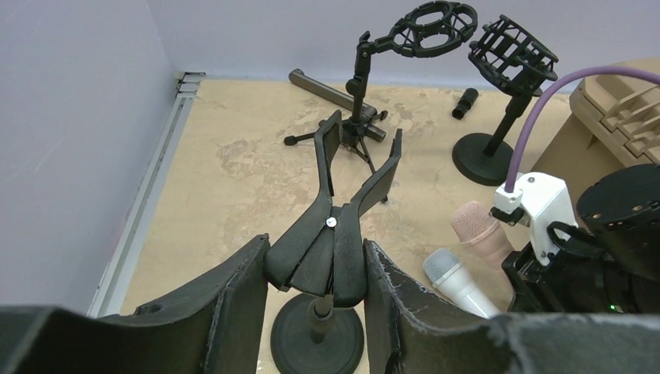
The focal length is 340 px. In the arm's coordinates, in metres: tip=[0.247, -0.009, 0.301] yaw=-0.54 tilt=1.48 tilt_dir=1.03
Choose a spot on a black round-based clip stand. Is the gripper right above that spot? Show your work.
Black round-based clip stand: pixel (317, 347)
Going straight down, the gripper lands at: (317, 244)
Offset right in the image ≈ -0.001 m
Offset up in the image ≈ 0.015 m (as if seen from straight overhead; perspective puts the point's pixel below the landing spot)
Image right, in the arm's axes = (cos(yaw), sin(yaw)) = (cos(-0.54), sin(-0.54)) = (0.858, -0.514)
Image up, in the arm's axes = (-sin(yaw), cos(yaw)) = (0.514, 0.858)
Move = offset right × image right + offset up × image up = -0.001 × (0.858, -0.514) + 0.015 × (0.514, 0.858) = (0.007, 0.013) m
Target = tip + move = (0.247, -0.009) + (0.007, 0.013) = (0.254, 0.004) m
Length of the move = √(0.007² + 0.013²) = 0.015 m
Lined up (within 0.02 m)? 0.015 < 0.02, so yes
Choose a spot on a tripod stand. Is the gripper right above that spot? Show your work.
Tripod stand: pixel (454, 25)
Going straight down, the gripper lands at: (317, 244)
Offset right in the image ≈ 0.159 m
Offset up in the image ≈ 0.336 m
Image right, in the arm's axes = (cos(yaw), sin(yaw)) = (cos(-0.54), sin(-0.54)) = (0.858, -0.514)
Image up, in the arm's axes = (-sin(yaw), cos(yaw)) = (0.514, 0.858)
Move = offset right × image right + offset up × image up = 0.159 × (0.858, -0.514) + 0.336 × (0.514, 0.858) = (0.309, 0.207) m
Target = tip + move = (0.247, -0.009) + (0.309, 0.207) = (0.556, 0.198) m
Length of the move = √(0.309² + 0.207²) = 0.372 m
Lined up (within 0.02 m)? 0.372 ≥ 0.02, so no
